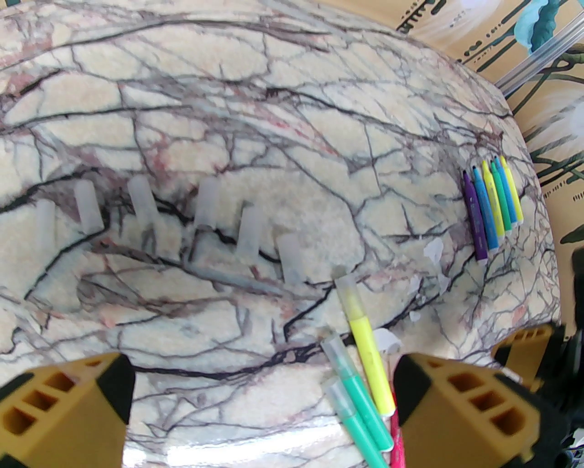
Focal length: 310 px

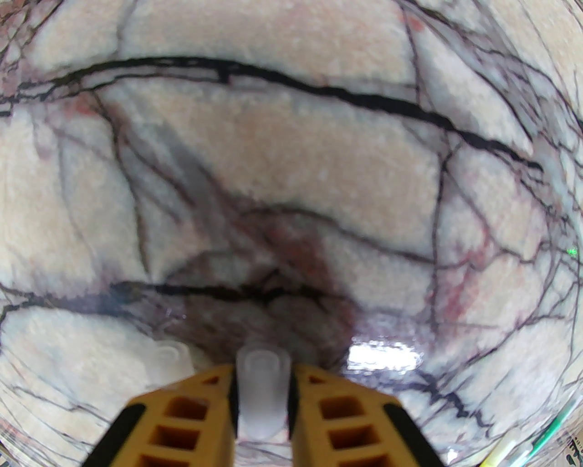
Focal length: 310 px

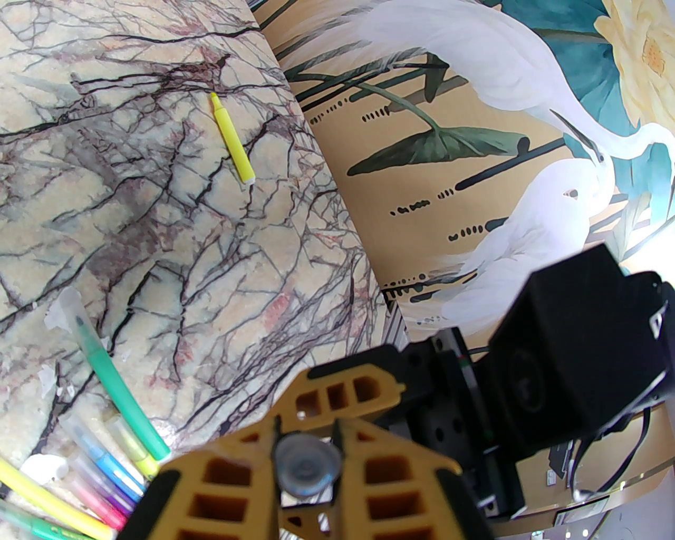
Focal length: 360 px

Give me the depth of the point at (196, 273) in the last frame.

0.308 meters

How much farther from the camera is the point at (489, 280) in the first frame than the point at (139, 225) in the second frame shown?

0.220 meters

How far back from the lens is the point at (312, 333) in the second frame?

0.086 meters

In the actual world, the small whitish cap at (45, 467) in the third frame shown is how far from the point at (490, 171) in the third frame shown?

0.724 meters

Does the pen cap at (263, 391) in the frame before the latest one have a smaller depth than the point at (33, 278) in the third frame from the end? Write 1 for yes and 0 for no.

1

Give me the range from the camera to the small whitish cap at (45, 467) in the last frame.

0.140 meters

